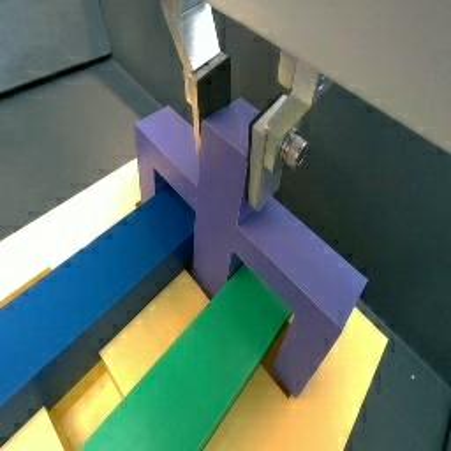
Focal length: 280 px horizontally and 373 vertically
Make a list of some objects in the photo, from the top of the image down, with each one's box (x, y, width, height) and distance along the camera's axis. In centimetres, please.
wooden block: [0, 160, 141, 139], 19.9 cm
blue block: [0, 189, 194, 255], 14.3 cm
green block: [83, 266, 208, 185], 13.7 cm
wooden block: [100, 271, 108, 124], 16.8 cm
wooden block: [206, 310, 182, 141], 16.6 cm
wooden block: [51, 361, 71, 88], 17.6 cm

